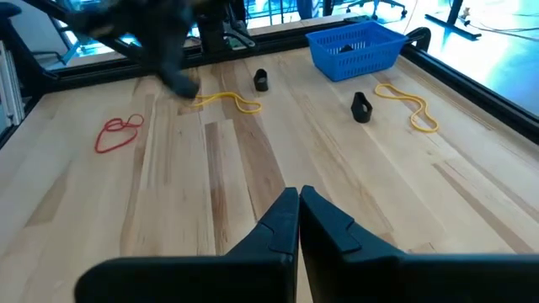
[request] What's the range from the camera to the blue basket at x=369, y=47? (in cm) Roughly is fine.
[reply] 46 cm
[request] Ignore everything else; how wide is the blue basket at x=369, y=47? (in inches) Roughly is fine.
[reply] 6 in
